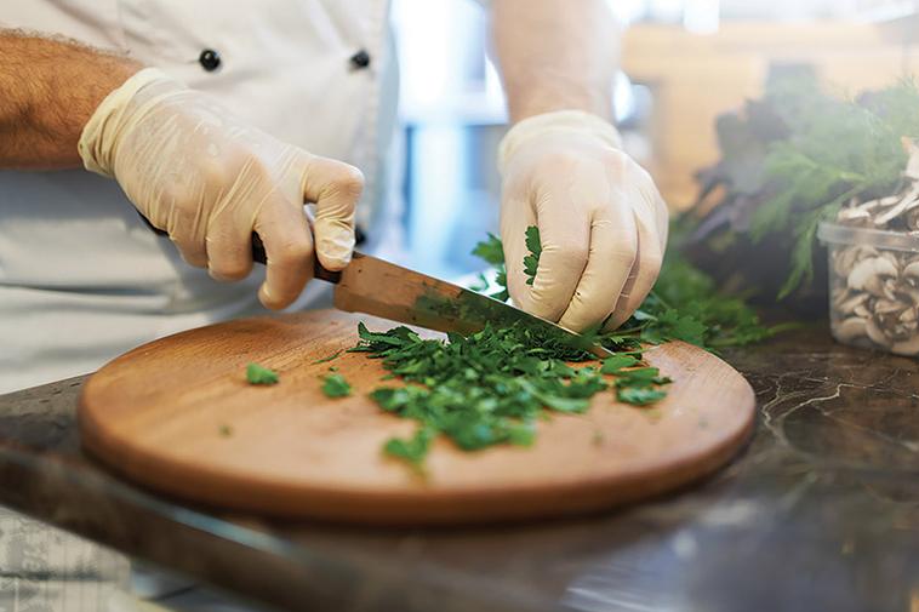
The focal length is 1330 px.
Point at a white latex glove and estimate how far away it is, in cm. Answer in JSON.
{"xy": [223, 183], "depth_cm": 80.5}
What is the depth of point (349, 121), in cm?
100.5
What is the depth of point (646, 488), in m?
0.630
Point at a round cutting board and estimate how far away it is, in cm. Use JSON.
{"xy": [342, 441], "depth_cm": 64.2}
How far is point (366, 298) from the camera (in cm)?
83.3
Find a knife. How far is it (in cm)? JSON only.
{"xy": [426, 299], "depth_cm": 81.9}
